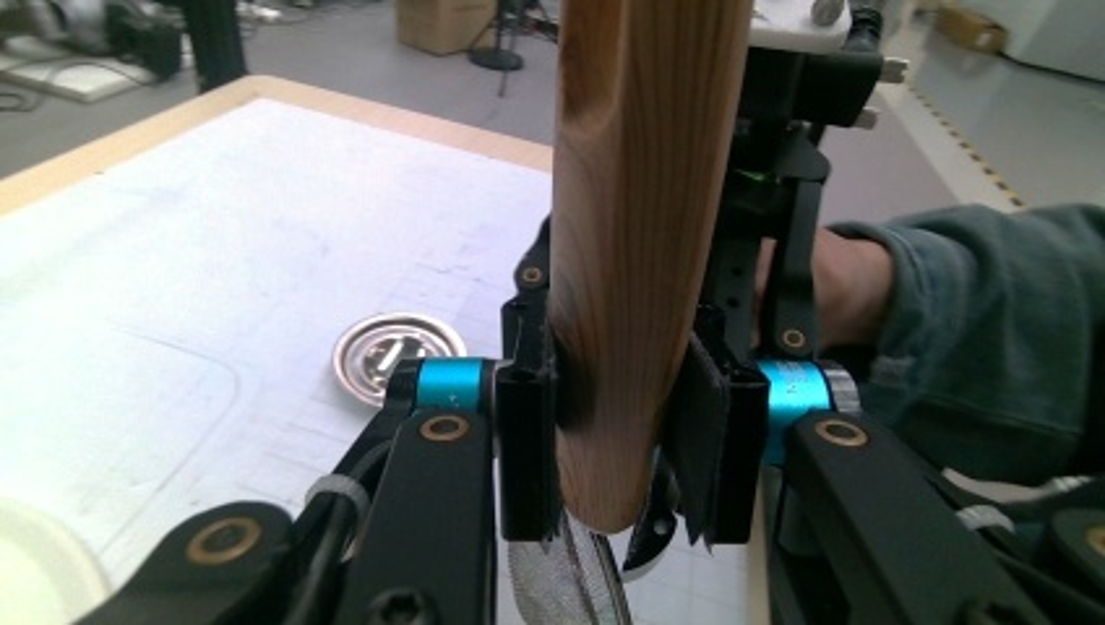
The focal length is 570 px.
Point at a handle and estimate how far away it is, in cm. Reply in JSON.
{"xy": [639, 246], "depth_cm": 7.3}
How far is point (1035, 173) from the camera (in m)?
2.768
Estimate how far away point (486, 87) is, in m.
2.541
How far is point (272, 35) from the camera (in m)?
2.583
